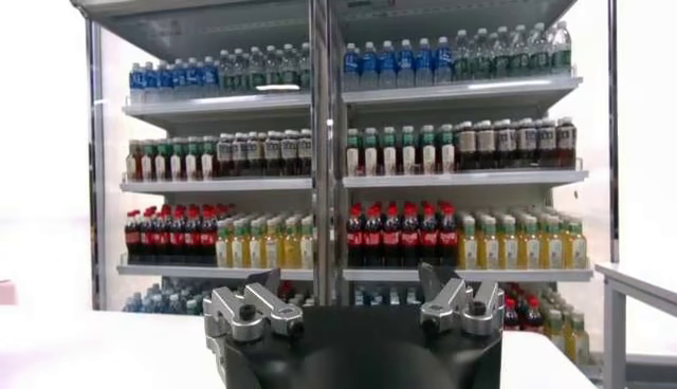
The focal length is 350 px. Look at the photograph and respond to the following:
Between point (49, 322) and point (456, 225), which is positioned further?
point (456, 225)

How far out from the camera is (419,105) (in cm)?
149.5

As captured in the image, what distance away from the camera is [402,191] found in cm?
160.1

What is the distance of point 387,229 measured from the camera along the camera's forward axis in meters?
1.339

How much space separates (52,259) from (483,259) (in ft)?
8.496

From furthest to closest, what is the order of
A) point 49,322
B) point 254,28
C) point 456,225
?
point 254,28, point 456,225, point 49,322

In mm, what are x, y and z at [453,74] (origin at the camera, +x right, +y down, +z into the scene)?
(429, -483, 1358)

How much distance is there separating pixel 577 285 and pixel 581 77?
0.898 m

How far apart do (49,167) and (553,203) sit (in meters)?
2.905

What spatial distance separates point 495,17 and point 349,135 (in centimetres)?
81.6

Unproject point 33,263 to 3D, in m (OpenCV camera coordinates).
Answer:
(-2.021, 0.423, 2.275)

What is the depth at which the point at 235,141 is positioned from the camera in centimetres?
143.8

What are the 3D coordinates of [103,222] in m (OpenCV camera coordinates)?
(-1.031, 0.102, 1.499)

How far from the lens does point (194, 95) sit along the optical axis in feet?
4.973

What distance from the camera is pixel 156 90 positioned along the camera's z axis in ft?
5.025

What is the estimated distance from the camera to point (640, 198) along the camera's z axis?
5.509 feet

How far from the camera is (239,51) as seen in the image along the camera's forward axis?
1455mm

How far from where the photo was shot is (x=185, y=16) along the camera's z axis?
1.506 m

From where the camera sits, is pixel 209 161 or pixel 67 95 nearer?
pixel 209 161

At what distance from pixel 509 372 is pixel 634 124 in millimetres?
1778

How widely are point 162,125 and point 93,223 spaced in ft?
1.920

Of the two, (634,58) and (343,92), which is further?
(634,58)

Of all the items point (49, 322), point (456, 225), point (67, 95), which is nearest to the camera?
point (49, 322)
